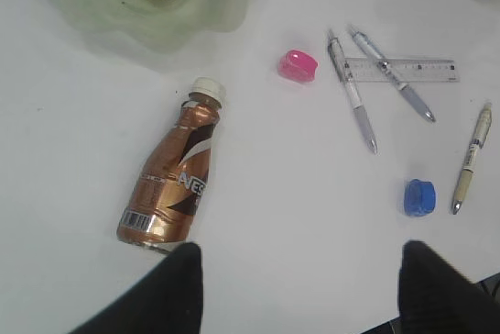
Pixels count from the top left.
How wide is the bottle, so I know how far to open the claw, in centimeters? Roughly is fine.
Answer: 5 cm
How long is the bottle in actual size, in centimeters? Roughly is fine.
Answer: 15 cm
depth from camera for the bottle
Give it in centimeters. Roughly is fine.
Answer: 39 cm
